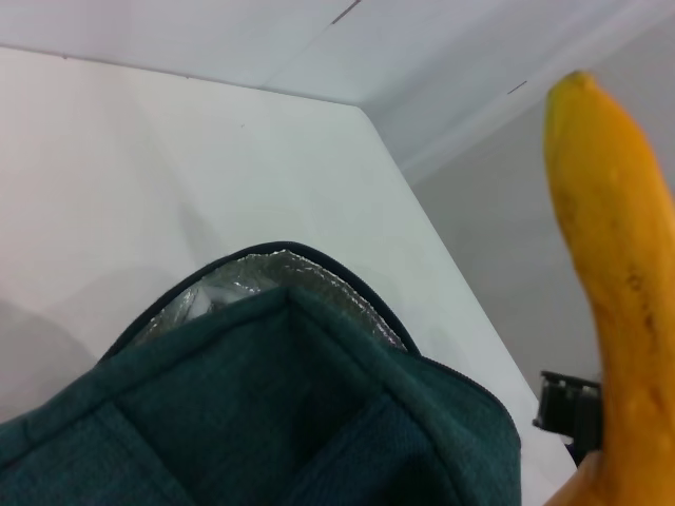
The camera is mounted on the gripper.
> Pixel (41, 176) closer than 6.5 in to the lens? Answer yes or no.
No
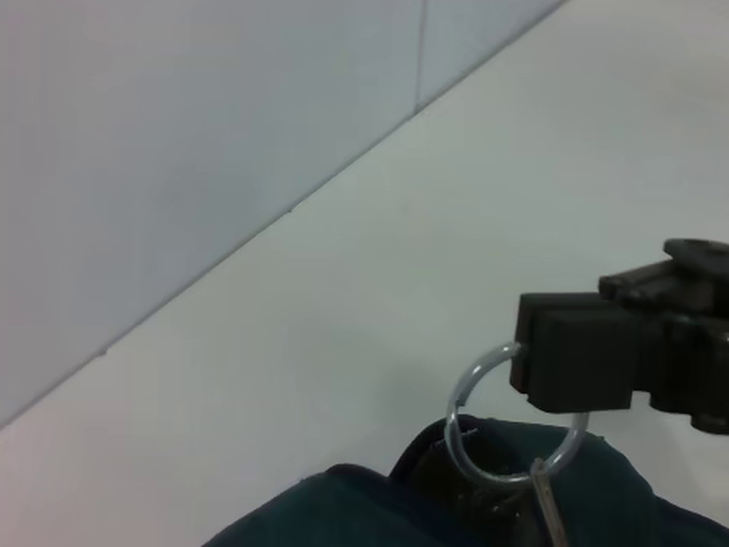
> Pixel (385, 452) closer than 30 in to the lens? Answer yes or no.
Yes
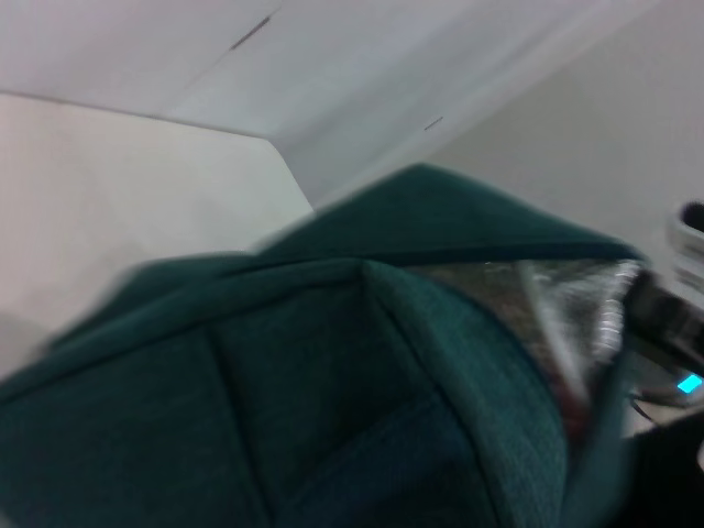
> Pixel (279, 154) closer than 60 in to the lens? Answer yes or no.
Yes
